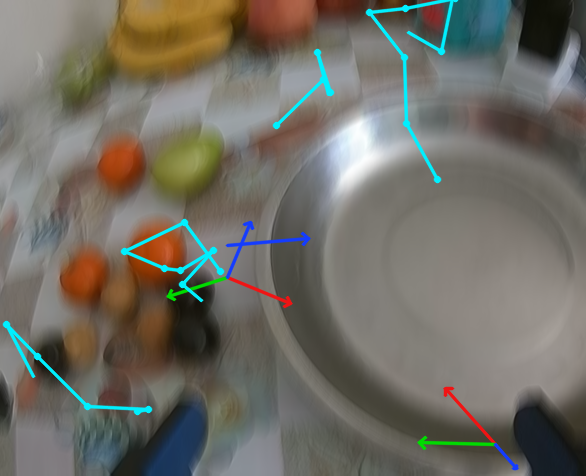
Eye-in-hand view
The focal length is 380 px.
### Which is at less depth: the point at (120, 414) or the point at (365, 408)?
The point at (365, 408), by the look of it.

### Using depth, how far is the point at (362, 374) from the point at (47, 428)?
Best guess: 21 centimetres.

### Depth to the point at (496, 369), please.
About 16 centimetres.

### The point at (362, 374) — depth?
It's roughly 17 centimetres from the lens.

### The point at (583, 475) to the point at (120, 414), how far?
I'd say 22 centimetres.

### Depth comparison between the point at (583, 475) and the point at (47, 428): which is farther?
The point at (47, 428).

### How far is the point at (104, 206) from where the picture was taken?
Maybe 29 centimetres.

